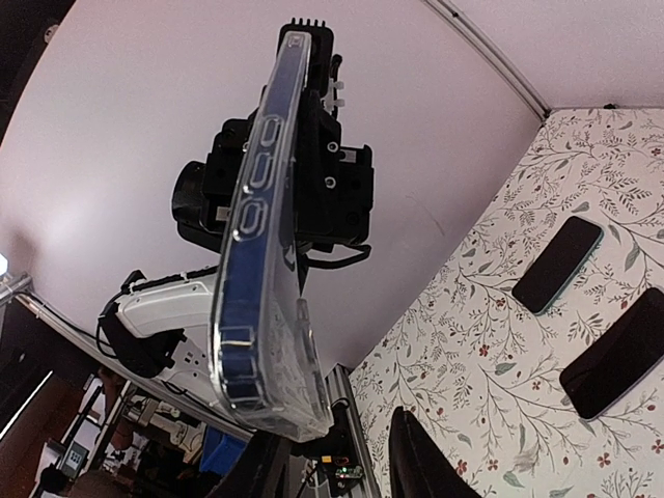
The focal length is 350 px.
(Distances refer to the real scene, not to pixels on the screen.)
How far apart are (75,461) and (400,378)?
3.56m

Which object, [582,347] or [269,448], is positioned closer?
[269,448]

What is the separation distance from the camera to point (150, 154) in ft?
1.92

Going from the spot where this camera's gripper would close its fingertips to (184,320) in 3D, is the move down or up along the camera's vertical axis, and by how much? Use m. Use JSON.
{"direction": "down", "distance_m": 0.026}

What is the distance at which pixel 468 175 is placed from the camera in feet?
2.24

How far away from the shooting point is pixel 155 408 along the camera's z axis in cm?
82.4

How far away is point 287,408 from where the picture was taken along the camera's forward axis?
72mm

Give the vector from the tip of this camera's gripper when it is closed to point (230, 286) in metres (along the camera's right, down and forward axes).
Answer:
(-0.021, -0.045, -0.029)

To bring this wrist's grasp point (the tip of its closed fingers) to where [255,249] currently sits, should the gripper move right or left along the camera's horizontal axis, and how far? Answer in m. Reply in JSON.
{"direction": "left", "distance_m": 0.017}

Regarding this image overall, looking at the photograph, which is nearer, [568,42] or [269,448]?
[269,448]

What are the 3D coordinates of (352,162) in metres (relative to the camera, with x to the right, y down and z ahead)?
(0.011, -0.053, 0.216)

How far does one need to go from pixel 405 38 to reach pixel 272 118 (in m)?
0.64

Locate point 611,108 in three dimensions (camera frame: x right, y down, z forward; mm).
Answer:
(473, -238, 441)

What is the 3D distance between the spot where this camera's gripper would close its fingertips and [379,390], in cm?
54.4

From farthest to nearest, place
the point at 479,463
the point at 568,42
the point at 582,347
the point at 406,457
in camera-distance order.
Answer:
the point at 568,42
the point at 479,463
the point at 582,347
the point at 406,457

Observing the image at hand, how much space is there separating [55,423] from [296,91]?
5220 millimetres

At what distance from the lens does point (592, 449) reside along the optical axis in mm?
234

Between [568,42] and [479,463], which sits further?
[568,42]

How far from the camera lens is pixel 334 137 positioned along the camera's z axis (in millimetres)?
186

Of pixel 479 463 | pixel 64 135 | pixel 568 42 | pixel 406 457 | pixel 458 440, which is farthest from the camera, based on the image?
pixel 64 135

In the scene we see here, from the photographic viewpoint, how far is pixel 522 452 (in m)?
0.30

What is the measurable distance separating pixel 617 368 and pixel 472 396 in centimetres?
19.9

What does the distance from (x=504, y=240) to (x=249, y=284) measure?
1.842 feet

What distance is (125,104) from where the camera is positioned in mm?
548

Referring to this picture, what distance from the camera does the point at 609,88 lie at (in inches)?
17.09

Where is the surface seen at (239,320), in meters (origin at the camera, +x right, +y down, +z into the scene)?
(-0.017, 0.013, 0.061)

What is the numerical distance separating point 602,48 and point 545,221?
30.0cm
